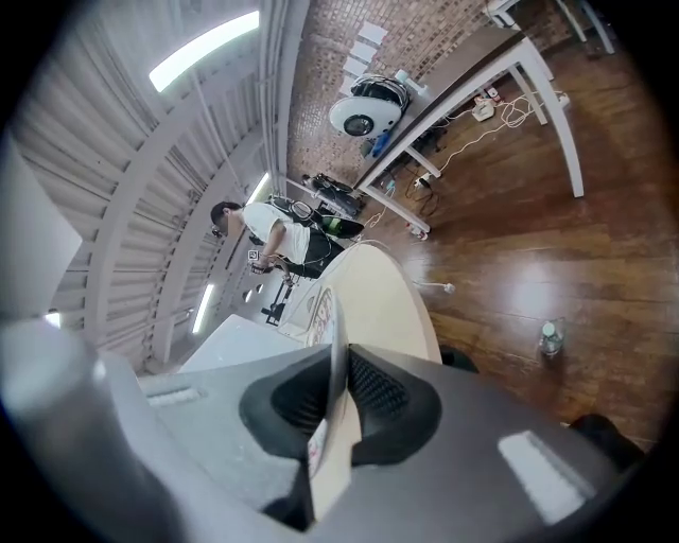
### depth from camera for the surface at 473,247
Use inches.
31.6in.

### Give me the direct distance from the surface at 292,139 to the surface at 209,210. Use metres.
2.261m.

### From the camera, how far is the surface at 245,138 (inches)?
89.1in.

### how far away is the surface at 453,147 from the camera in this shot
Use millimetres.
1241mm.

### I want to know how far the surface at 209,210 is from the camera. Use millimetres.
2136mm.

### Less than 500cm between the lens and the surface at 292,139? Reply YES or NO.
YES.

